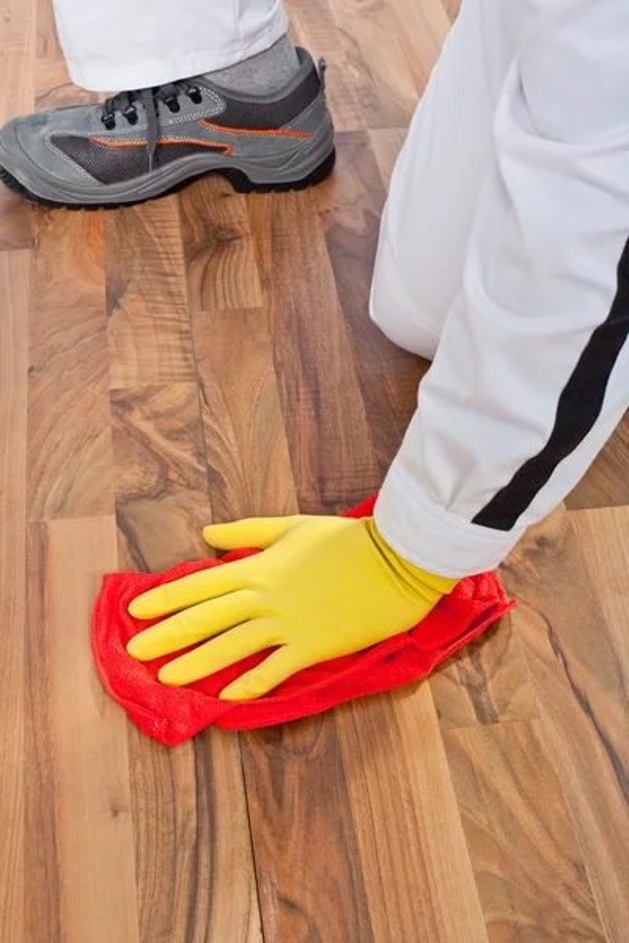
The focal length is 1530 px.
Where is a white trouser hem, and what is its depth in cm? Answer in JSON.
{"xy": [175, 63], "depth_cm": 129.3}
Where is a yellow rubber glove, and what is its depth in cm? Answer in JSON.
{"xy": [285, 602], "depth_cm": 103.8}
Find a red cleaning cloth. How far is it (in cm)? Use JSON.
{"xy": [296, 690], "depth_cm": 102.0}
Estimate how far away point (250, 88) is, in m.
1.32
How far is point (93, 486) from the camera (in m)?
1.13
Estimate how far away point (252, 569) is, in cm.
105.5
